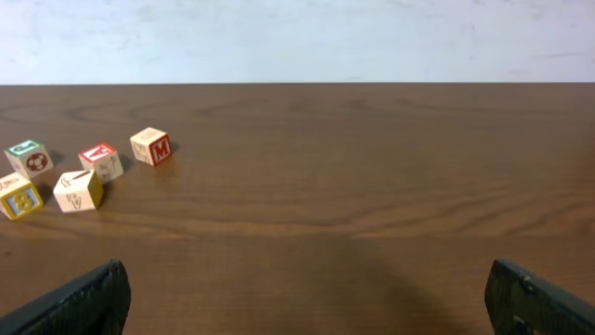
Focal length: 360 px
[request] For this image, is the camera closer to the surface at (x=334, y=203) or not, when compared with the surface at (x=588, y=32)? True or false?
[reply] true
[request] What's the camera depth reading for the surface at (x=522, y=117) (meters)?
[reply] approx. 0.502 m
[request] How far from the camera would you say the surface at (x=359, y=2) is (meters)?
[reply] approx. 0.522 m
[request] What's the distance from my viewpoint to the surface at (x=496, y=165) (meters)?
[reply] approx. 0.409 m
[request] How distant is the surface at (x=588, y=32) from the surface at (x=496, y=165) (meters)?
[reply] approx. 0.327 m
[request] Which sits closer to the camera, the surface at (x=458, y=286) or the surface at (x=77, y=108), in this frame?
[reply] the surface at (x=458, y=286)
[request] Tell me how far it is between the surface at (x=77, y=108) and the surface at (x=334, y=203). [meters]
[reply] approx. 0.422 m
